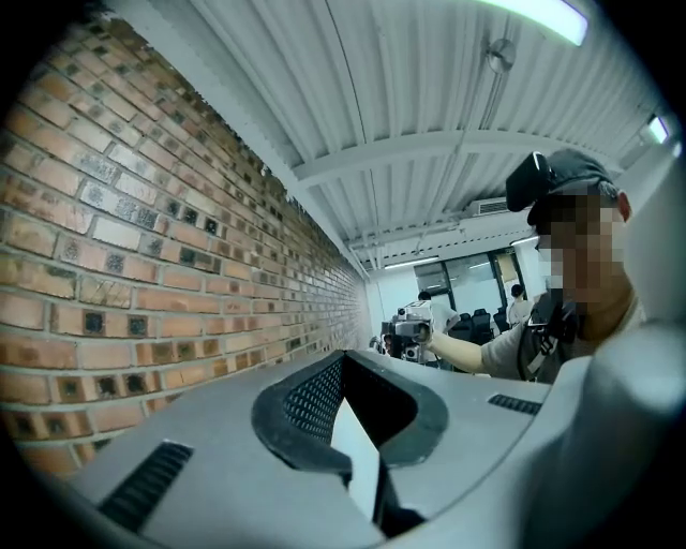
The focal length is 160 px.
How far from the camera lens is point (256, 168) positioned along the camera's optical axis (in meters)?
0.666

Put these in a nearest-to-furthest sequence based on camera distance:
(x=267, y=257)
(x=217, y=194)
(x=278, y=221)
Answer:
(x=217, y=194)
(x=267, y=257)
(x=278, y=221)

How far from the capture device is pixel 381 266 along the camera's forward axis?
152.10 inches

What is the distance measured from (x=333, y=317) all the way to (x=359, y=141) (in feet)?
4.975

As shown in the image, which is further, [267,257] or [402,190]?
[402,190]

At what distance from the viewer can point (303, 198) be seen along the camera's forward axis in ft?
3.975

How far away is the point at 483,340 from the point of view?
2988 millimetres

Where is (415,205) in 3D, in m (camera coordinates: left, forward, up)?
(-1.024, 2.071, 0.951)

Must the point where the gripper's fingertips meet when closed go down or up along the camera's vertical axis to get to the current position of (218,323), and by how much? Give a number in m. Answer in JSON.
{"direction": "down", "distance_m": 0.094}

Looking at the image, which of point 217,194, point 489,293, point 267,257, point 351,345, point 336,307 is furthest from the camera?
point 489,293

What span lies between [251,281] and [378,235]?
238.4cm

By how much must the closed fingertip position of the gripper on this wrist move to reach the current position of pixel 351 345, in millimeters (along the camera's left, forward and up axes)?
(-87, 1609, -767)

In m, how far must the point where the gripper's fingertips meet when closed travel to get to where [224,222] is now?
0.591

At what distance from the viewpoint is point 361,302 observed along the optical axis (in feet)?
10.314

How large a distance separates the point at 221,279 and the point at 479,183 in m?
2.768

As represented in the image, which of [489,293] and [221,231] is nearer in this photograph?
[221,231]

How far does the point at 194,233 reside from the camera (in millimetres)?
357

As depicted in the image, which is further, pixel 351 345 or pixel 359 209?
pixel 359 209

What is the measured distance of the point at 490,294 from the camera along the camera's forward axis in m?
3.596

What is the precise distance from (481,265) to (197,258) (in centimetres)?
559.8

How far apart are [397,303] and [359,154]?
3.533 meters

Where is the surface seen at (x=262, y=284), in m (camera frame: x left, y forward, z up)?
(0.327, 0.616, -0.049)

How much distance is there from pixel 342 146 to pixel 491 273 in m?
5.091

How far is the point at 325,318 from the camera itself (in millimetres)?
1199

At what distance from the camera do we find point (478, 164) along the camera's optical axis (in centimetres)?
129.4

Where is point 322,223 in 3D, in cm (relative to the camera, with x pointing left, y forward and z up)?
(20.5, 157.3, 49.3)

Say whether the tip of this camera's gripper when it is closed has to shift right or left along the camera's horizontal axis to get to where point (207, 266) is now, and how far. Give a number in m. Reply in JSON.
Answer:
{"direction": "left", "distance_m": 0.401}
